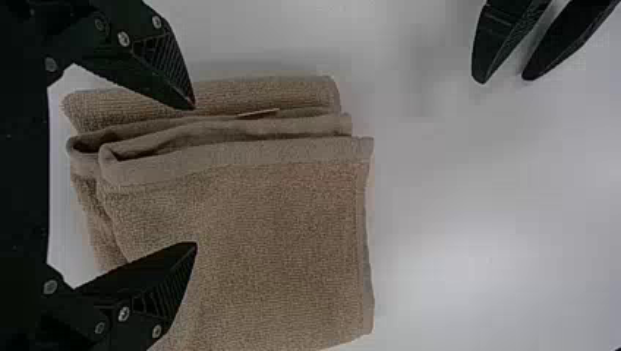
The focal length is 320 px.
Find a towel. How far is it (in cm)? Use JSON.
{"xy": [236, 176], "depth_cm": 21.4}
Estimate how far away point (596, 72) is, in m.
0.316
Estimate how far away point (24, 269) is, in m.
0.093
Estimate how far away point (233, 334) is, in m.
0.214
